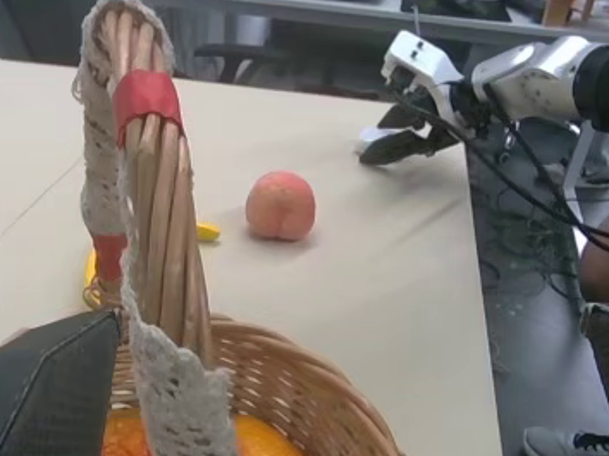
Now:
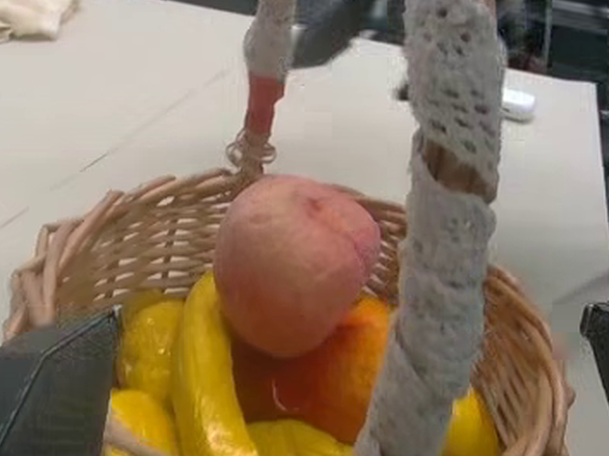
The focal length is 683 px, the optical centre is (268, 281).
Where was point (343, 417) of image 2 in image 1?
out of view
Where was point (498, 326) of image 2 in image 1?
[356, 443]
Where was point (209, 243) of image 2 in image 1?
hidden
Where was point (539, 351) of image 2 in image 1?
out of view
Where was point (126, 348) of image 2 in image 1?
out of view
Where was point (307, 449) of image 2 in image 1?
out of view
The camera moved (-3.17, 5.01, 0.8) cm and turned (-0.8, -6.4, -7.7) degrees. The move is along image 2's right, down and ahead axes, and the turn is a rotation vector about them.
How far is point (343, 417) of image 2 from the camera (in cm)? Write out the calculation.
Match in image 1: out of view, so can't triangulate
Estimated depth ≈ 23.6 cm
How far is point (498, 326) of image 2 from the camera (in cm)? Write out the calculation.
Match in image 1: (356, 443)
Lens distortion: small
Corrected for the turn = (356, 443) rotated by (0.8, 6.4, 7.7) degrees = (412, 452)
Disparity in y = 452 - 326 = 126 px
Pixels from centre = 452 - 281 = 171 px
Depth = (focal length · move down - pixels from centre · move ahead) / disparity = (683 · 5.01 - 171 · 0.8) / 126 = (3421.83 - 136.8) / 126 = 3285.03 / 126 = 26.1 cm
